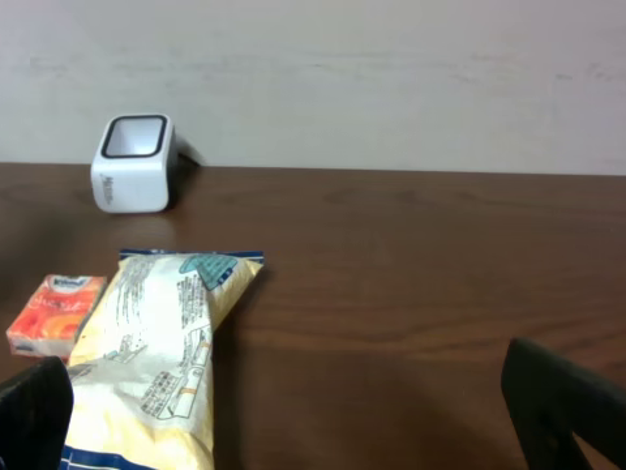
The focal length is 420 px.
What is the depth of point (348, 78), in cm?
52.9
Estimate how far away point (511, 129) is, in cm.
54.4
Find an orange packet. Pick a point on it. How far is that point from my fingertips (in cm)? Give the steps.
Where the fingertips would meet: pixel (275, 388), depth ≈ 9.5 cm
Orange packet: pixel (41, 332), depth ≈ 29.9 cm
Forward = object depth − fingertip depth = 29.9 − 9.5 = 20.4 cm
Right of the fingertips ≈ -16.7 cm
Down from the fingertips ≈ 3.6 cm
Straight-line distance = √(forward² + right² + down²) = √(20.4² + (-16.7)² + 3.6²) = 26.6 cm
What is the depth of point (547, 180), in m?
0.55
